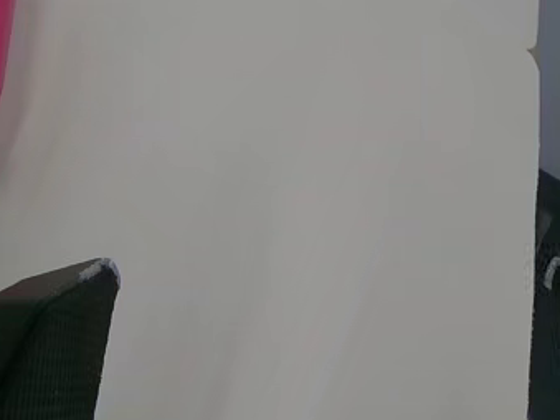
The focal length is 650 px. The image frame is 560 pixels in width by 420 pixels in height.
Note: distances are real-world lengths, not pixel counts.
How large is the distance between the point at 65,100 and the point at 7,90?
0.02 meters

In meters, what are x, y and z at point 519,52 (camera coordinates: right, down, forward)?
(0.131, -0.086, 0.352)

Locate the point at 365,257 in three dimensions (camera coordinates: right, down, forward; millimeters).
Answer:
(33, 18, 251)

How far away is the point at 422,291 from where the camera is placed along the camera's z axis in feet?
0.84

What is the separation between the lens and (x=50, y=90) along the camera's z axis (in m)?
0.22

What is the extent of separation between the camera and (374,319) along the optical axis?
0.24m

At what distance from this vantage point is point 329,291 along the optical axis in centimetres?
23.8

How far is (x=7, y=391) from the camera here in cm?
6.2

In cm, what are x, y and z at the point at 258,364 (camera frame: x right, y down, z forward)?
(-0.7, 5.2, 21.5)

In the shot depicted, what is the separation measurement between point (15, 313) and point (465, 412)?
0.21 m

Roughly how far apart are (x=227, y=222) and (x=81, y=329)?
0.15 m

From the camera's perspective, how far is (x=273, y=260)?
23.3 centimetres

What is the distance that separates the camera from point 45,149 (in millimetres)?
211

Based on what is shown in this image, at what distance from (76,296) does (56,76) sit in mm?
158

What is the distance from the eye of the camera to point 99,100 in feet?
0.74

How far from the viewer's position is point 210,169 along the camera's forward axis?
23.5 cm
